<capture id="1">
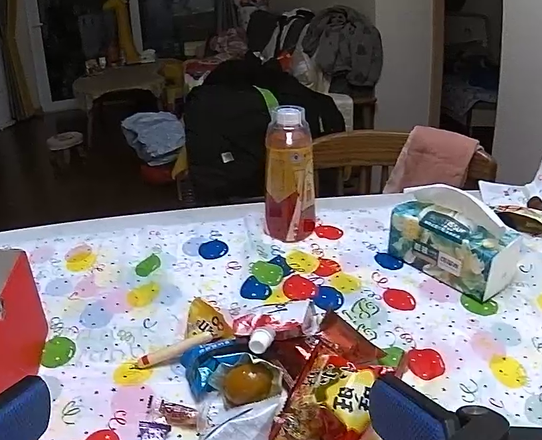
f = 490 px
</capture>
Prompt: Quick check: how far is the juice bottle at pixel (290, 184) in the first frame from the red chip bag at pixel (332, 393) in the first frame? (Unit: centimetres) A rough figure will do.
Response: 35 cm

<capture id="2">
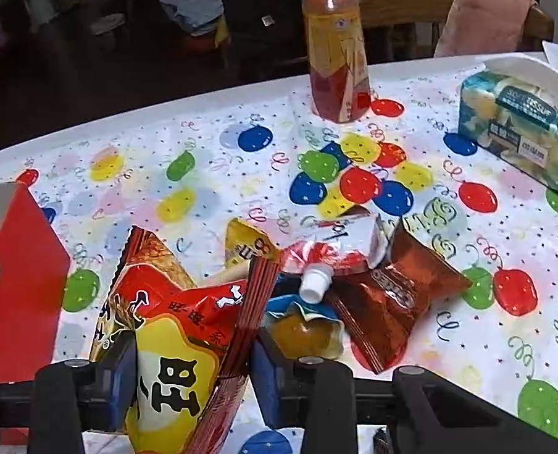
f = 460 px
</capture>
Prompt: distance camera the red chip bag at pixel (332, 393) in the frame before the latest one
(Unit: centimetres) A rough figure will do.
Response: 36 cm

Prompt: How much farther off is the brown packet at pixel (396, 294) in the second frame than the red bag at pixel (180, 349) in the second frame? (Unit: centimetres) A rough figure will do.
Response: 19 cm

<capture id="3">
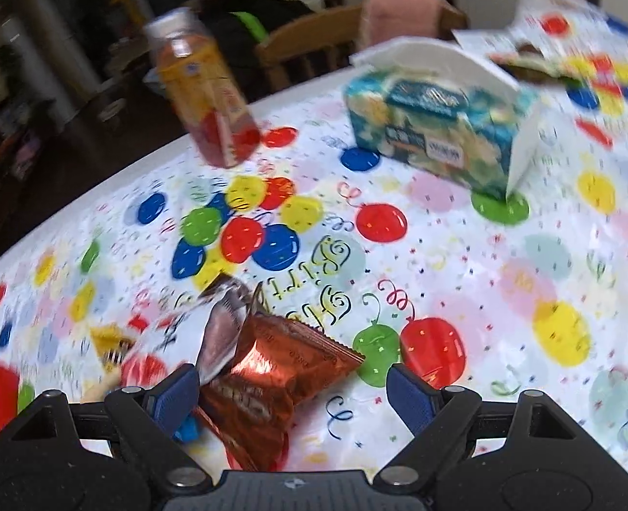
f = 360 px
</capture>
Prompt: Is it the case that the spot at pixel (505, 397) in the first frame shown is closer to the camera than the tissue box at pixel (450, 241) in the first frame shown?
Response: yes

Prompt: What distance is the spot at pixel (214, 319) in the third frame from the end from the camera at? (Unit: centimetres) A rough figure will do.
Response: 50 cm

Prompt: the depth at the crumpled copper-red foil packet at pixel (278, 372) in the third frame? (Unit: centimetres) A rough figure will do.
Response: 19 cm

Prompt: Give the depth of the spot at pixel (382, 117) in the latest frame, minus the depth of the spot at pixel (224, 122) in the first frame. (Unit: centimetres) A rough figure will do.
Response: -176 cm

